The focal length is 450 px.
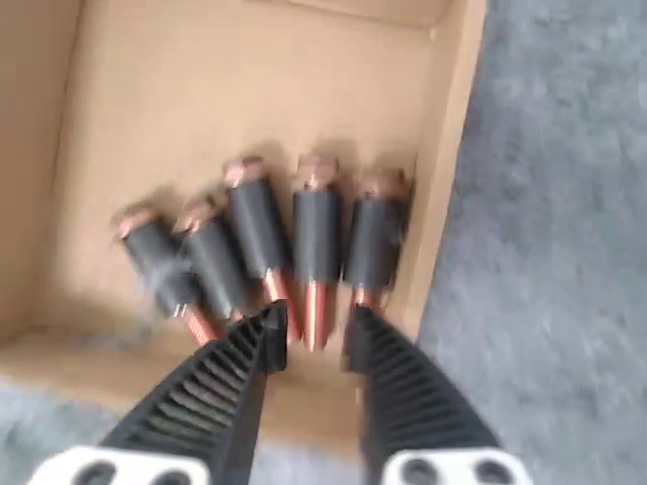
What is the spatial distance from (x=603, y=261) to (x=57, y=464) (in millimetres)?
177

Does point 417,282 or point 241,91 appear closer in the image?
point 417,282

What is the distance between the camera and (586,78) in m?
0.167

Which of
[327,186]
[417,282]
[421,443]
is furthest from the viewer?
[327,186]

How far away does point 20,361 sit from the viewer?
0.163 metres

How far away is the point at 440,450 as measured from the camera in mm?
77

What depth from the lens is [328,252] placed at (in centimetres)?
16.6

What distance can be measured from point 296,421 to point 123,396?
0.059 meters

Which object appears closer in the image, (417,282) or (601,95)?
(417,282)

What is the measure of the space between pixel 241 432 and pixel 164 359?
0.109 m

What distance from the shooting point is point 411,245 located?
0.152 meters

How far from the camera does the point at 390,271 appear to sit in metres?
0.165

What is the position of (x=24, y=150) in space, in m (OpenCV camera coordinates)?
(-0.111, -0.033, 0.164)

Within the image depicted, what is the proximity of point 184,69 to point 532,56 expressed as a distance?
0.431 ft

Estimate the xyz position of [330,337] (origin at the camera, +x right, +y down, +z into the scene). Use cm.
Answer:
(-0.1, 3.7, 18.0)

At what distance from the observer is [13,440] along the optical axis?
0.195 metres

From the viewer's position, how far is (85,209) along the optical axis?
184mm
